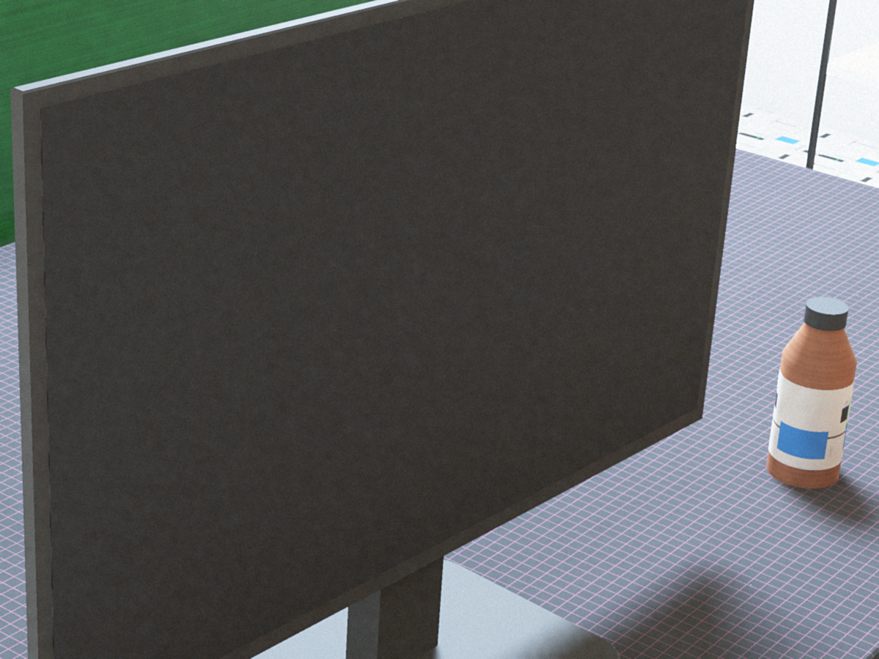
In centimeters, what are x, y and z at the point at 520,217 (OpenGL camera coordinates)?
(4.5, 6.3, -115.0)

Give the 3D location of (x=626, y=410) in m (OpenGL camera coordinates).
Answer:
(0.119, -0.052, -1.306)

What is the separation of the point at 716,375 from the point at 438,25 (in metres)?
0.667

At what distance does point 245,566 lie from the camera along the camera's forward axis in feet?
3.496

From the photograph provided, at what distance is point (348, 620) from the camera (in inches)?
47.62

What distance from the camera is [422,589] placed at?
1214mm

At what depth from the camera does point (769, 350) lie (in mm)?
1690

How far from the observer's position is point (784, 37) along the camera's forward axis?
449.4 centimetres

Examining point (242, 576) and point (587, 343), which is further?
point (587, 343)

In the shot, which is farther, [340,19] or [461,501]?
[461,501]

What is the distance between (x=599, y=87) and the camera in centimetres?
116.8

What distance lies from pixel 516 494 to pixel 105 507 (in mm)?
339

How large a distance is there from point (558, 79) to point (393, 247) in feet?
0.477

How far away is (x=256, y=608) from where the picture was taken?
3.555 ft

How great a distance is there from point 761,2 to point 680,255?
131.03 inches

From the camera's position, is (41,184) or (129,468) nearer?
(41,184)

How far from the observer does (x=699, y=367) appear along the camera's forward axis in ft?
4.460
